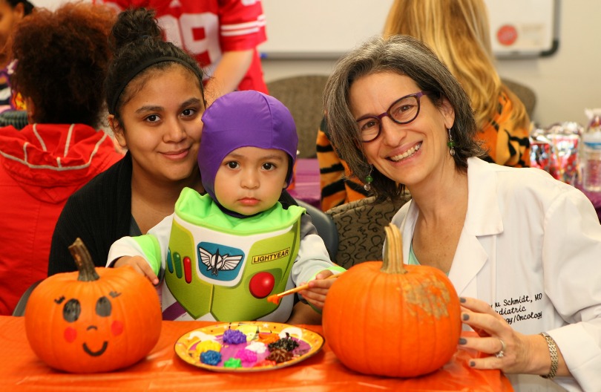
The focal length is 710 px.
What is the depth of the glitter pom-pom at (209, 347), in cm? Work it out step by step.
Opposite edges: (195, 347), (221, 345)
True size ≈ 5.8 cm
Size in the image = sqrt((221 - 195)^2 + (347 - 345)^2) = 26 px
Depth = focal length * true size / size in the image = 710 * 5.8 / 26 = 158.4 cm
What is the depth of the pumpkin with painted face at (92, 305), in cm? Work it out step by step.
Opposite edges: (24, 313), (161, 313)
True size ≈ 28.5 cm
Size in the image = 161 - 24 = 137 px
Depth = focal length * true size / size in the image = 710 * 28.5 / 137 = 147.7 cm
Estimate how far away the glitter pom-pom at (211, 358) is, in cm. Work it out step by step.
Opposite edges: (199, 357), (221, 357)
True size ≈ 4.6 cm
Size in the image = 221 - 199 = 22 px
Depth = focal length * true size / size in the image = 710 * 4.6 / 22 = 148.5 cm
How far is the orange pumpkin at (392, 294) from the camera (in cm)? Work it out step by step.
Opposite edges: (344, 271), (442, 367)
True size ≈ 27.7 cm
Size in the image = sqrt((442 - 344)^2 + (367 - 271)^2) = 137 px
Depth = focal length * true size / size in the image = 710 * 27.7 / 137 = 143.6 cm
